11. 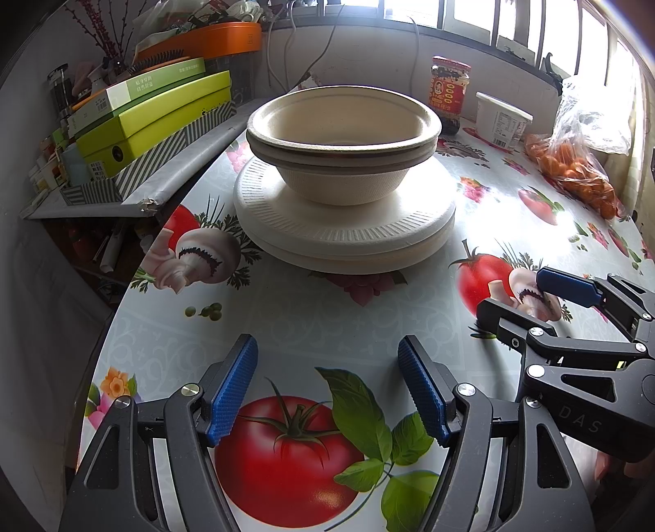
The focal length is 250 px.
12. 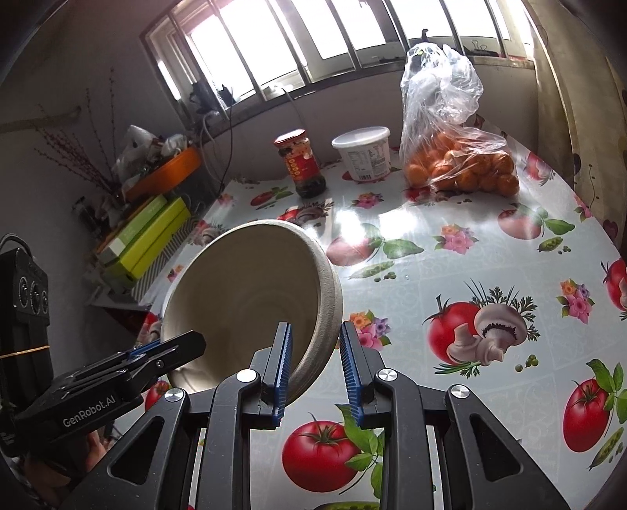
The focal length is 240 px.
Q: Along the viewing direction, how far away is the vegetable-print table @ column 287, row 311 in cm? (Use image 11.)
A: 14.0 cm
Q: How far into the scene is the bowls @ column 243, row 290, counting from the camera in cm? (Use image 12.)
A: 18.7 cm
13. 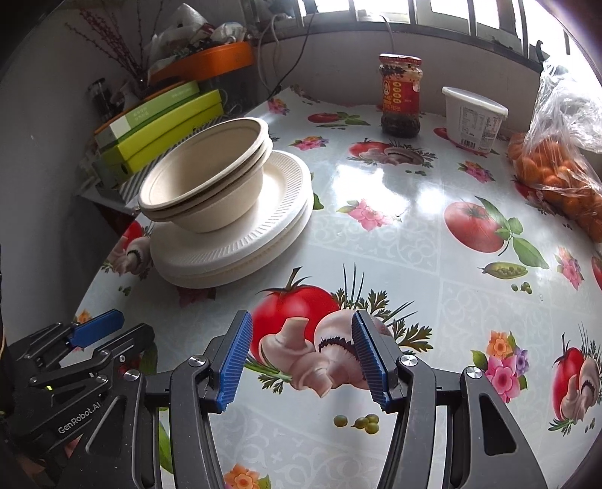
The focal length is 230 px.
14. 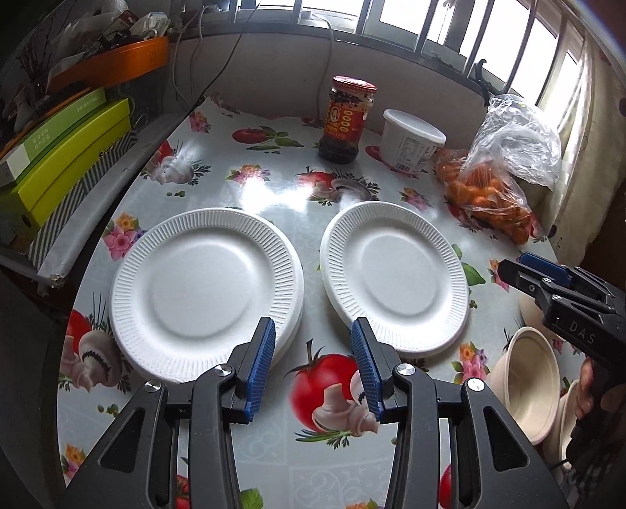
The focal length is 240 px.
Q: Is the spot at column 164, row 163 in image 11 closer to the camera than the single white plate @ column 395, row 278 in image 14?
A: No
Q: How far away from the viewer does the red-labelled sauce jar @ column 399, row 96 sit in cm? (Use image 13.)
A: 25.5 cm
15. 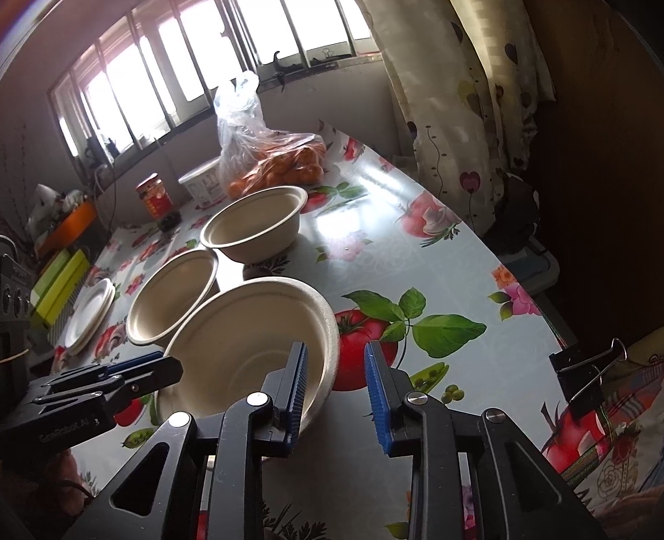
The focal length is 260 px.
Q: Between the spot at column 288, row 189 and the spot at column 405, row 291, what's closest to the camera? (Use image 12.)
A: The spot at column 405, row 291
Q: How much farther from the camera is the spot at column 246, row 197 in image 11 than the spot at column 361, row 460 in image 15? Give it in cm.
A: 5.3 cm
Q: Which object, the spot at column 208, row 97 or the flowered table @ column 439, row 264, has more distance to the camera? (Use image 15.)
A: The spot at column 208, row 97
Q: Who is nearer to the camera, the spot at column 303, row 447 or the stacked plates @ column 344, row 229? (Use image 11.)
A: The spot at column 303, row 447
